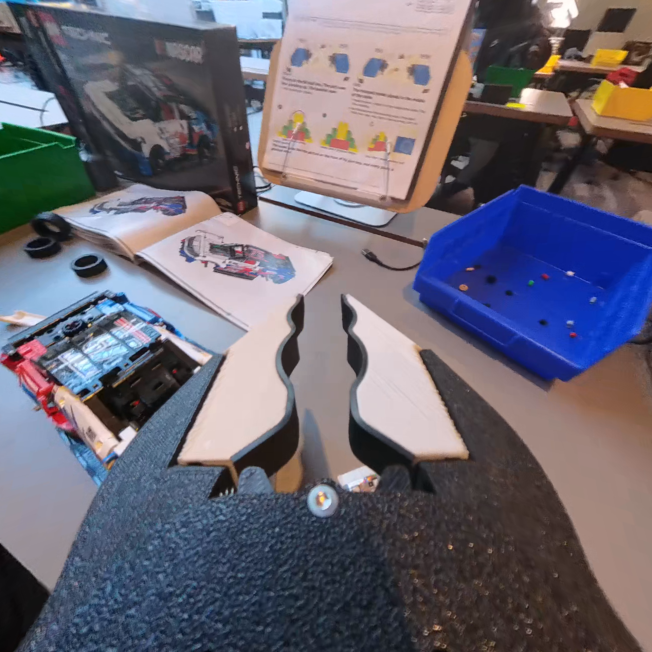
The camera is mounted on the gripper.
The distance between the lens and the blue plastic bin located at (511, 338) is 31.4 cm.
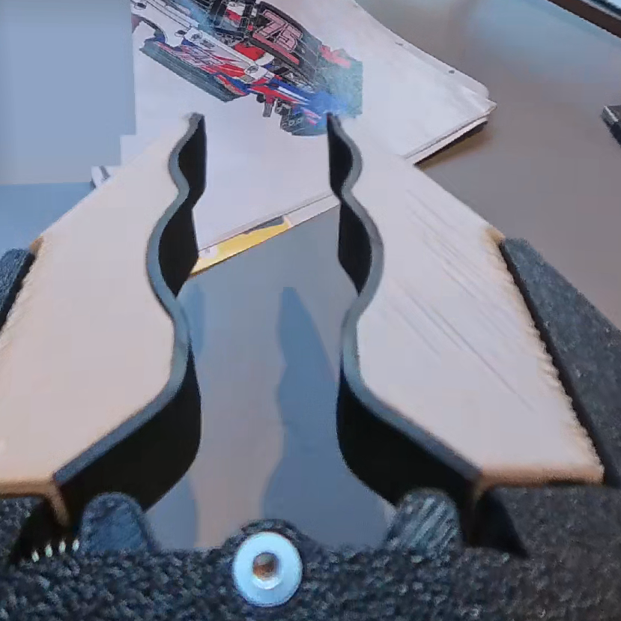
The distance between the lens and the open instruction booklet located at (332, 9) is 34.7 cm.
